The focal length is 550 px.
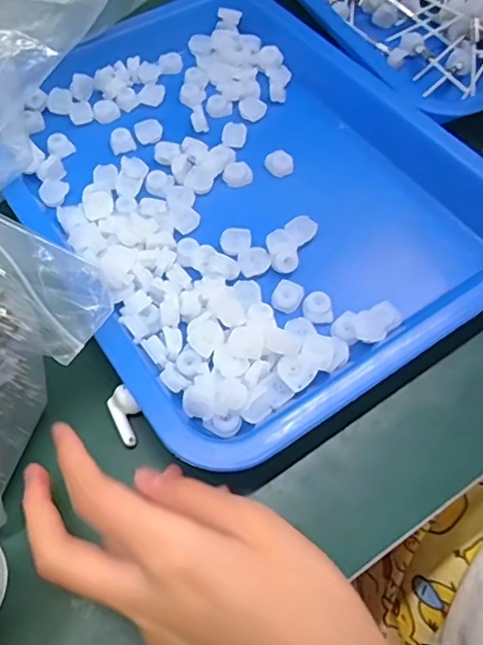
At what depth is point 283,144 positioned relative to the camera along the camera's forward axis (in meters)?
0.398

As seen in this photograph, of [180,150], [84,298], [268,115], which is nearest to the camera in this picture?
[84,298]

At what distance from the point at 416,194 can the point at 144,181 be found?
0.183 metres

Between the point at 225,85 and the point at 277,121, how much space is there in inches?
1.93

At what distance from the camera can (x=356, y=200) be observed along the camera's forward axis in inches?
15.46

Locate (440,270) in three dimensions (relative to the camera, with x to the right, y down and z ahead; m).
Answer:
(0.128, -0.036, 0.378)

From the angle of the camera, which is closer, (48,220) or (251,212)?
(48,220)

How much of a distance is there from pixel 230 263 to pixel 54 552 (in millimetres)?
182

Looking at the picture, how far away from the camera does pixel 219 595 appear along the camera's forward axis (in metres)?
0.196

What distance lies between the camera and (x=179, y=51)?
439mm

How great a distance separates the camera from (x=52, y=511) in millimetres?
228

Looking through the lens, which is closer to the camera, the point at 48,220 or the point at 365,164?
the point at 48,220

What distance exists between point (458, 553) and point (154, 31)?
0.478 metres

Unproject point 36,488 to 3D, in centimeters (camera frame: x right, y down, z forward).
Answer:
(-9.1, 7.2, 23.8)

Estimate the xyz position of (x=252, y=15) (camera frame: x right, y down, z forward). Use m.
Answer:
(0.007, -0.247, 0.440)

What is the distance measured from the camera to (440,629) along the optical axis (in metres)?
0.459

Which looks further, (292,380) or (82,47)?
(82,47)

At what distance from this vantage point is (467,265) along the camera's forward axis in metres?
0.367

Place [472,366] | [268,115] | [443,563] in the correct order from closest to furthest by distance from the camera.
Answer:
[472,366]
[268,115]
[443,563]

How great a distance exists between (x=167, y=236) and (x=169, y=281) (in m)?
0.033

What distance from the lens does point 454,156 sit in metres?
0.366

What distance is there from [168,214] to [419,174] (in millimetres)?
172

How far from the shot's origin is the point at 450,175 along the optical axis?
369 millimetres
